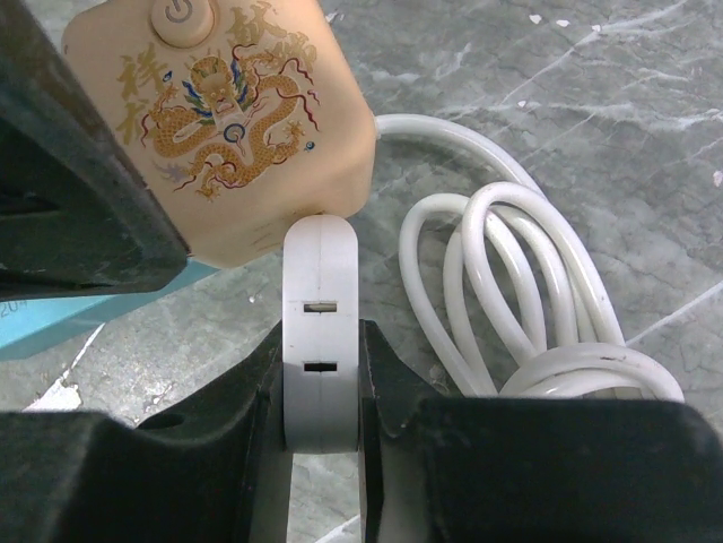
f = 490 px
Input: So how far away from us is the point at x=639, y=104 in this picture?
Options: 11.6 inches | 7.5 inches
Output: 7.5 inches
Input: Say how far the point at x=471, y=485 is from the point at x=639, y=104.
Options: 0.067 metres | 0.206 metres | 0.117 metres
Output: 0.206 metres
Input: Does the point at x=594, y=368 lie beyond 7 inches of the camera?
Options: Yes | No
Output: No
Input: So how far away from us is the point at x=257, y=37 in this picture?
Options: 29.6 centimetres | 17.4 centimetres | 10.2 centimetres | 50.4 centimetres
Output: 10.2 centimetres
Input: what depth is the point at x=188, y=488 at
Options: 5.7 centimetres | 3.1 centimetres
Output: 5.7 centimetres
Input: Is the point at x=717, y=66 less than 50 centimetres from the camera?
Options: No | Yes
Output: Yes
